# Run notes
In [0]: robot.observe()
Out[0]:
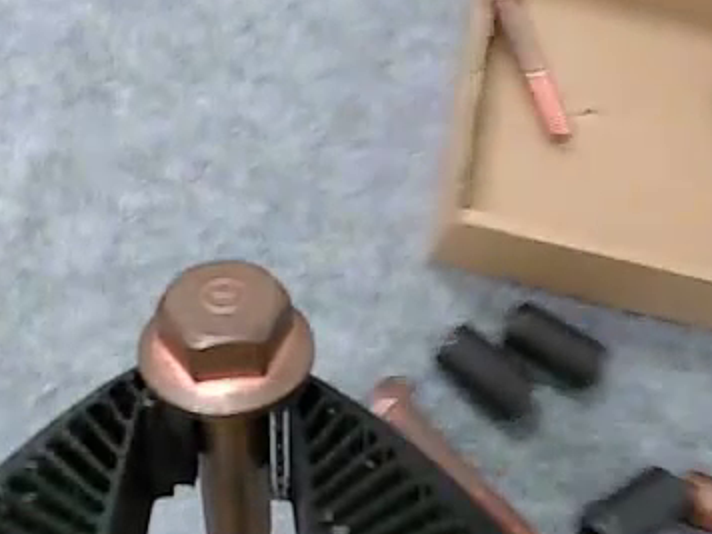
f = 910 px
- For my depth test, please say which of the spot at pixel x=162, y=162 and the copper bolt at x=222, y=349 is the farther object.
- the spot at pixel x=162, y=162
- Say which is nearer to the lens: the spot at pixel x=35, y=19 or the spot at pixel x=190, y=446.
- the spot at pixel x=190, y=446
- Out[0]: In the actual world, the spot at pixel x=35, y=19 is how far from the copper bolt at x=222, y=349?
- ~29.5 centimeters
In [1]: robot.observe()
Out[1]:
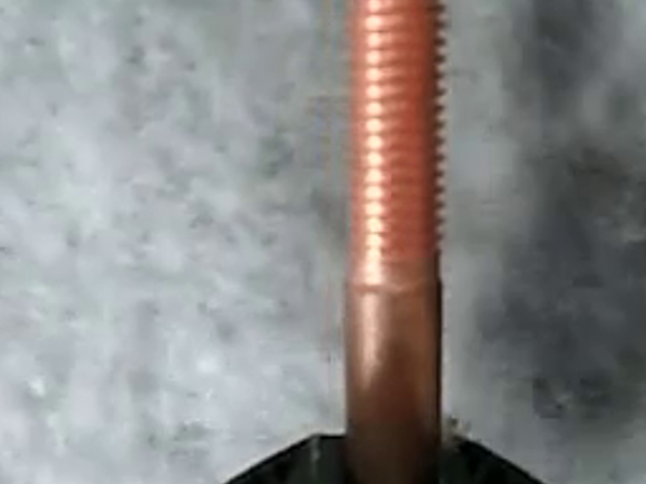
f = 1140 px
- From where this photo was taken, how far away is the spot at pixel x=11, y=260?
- ~20.5 centimeters
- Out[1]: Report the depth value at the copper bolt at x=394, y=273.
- ~11.3 centimeters
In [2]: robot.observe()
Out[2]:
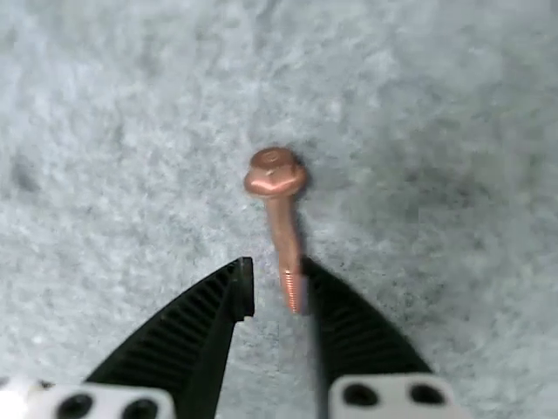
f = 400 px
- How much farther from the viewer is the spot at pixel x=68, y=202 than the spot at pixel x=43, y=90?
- ~2.6 centimeters
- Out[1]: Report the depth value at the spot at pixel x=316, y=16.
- ~14.6 centimeters
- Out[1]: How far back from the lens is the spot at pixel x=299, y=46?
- ~14.9 centimeters
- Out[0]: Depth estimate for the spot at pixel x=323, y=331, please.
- ~32.5 centimeters
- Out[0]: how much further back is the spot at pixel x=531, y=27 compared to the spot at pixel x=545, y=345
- ~6.5 centimeters
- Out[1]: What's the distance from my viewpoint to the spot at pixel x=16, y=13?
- ~18.7 centimeters
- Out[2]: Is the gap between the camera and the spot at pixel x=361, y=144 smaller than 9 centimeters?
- nope
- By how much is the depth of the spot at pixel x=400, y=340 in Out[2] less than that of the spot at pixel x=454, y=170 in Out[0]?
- 23.8 centimeters
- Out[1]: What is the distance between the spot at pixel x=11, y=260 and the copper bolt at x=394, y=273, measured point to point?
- ~11.0 centimeters
